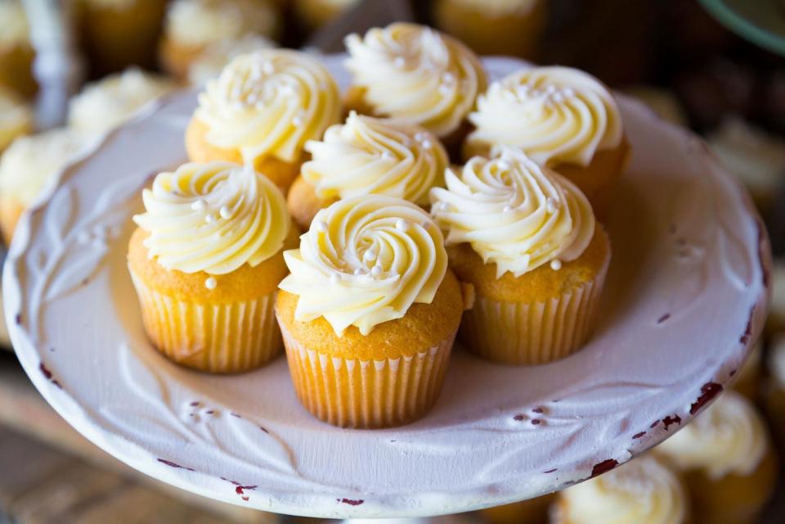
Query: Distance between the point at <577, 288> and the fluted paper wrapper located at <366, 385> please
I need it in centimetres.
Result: about 8.8 centimetres
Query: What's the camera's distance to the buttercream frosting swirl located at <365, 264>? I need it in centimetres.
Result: about 46.1 centimetres
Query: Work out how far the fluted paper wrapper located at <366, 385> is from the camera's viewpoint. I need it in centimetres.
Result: about 47.2 centimetres
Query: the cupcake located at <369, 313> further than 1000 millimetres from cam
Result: no
